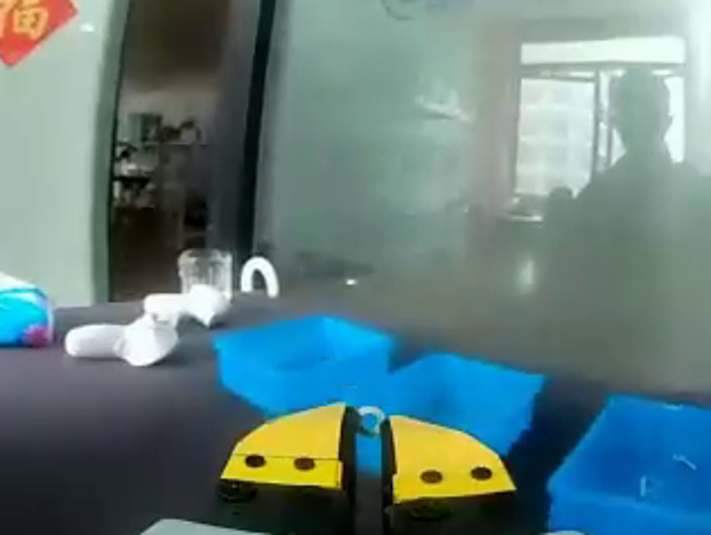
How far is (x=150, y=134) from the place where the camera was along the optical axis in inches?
56.11

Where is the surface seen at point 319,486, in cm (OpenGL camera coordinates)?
(-0.7, -3.9, -7.8)

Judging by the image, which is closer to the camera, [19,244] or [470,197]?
[470,197]

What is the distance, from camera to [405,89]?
0.688 meters

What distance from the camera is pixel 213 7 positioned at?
1.121 meters

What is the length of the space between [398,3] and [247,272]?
562 millimetres

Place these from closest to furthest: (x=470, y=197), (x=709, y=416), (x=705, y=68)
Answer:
(x=709, y=416) → (x=705, y=68) → (x=470, y=197)

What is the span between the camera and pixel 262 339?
0.515 m

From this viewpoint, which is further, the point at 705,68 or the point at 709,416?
the point at 705,68

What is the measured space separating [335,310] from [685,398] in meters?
0.539

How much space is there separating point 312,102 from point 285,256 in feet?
0.963

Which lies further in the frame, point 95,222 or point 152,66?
point 95,222

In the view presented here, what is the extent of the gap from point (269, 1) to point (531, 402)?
0.858 meters

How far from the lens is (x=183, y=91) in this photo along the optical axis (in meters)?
1.255

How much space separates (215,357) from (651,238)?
535mm

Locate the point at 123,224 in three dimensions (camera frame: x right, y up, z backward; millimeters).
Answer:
(-862, 131, -1624)

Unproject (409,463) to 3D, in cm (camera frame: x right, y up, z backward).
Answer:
(1.0, -3.8, -8.6)

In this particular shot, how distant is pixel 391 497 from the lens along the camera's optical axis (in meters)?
0.077

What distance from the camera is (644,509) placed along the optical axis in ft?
0.714

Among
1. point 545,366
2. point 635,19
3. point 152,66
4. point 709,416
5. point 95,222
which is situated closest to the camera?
point 709,416

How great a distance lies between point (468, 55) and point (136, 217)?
1.388m

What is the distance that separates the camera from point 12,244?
4.490 ft

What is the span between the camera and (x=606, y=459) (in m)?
0.333
